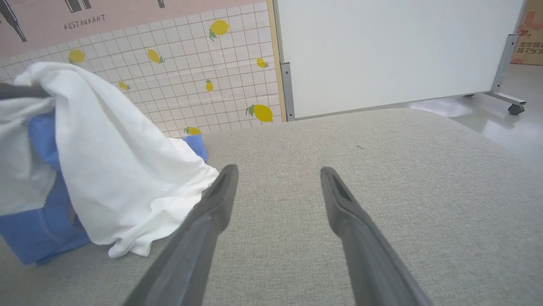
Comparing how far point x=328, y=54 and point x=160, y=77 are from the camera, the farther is point x=328, y=54.
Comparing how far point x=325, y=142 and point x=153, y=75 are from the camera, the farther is point x=153, y=75.
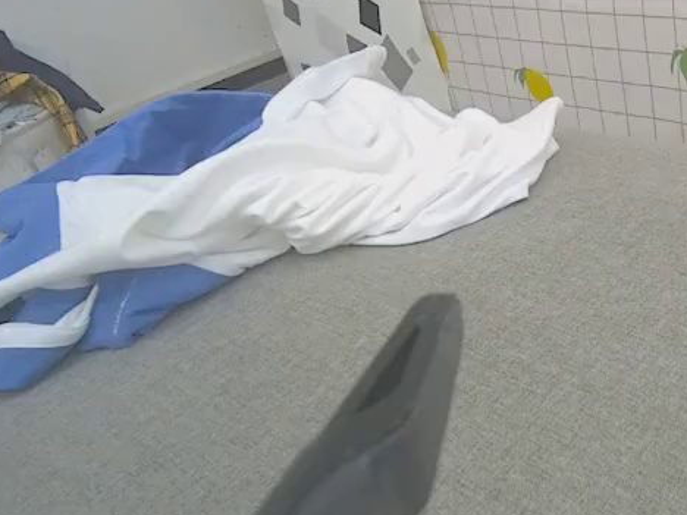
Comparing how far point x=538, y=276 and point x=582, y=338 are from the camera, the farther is point x=538, y=276.
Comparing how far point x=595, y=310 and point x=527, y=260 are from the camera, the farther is point x=527, y=260.
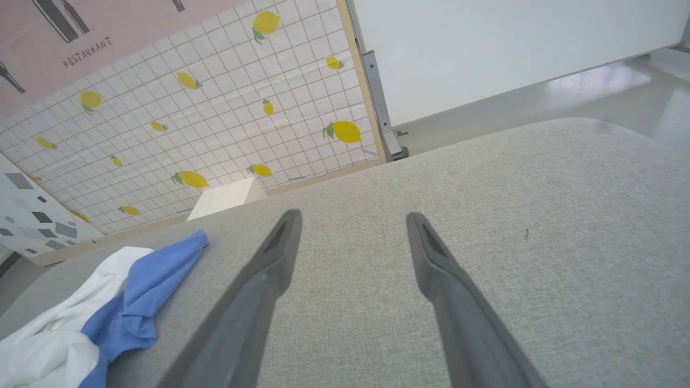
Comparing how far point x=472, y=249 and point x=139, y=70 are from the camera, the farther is point x=139, y=70.
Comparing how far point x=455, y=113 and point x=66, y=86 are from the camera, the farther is point x=455, y=113.
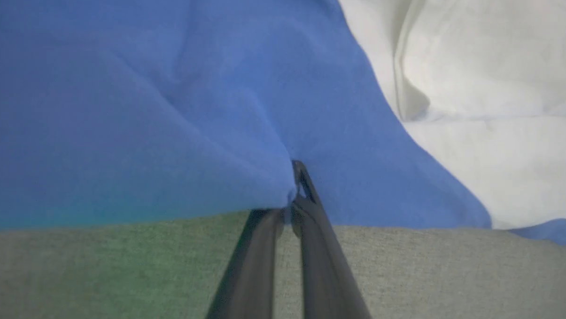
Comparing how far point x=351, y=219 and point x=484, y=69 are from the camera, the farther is point x=484, y=69.
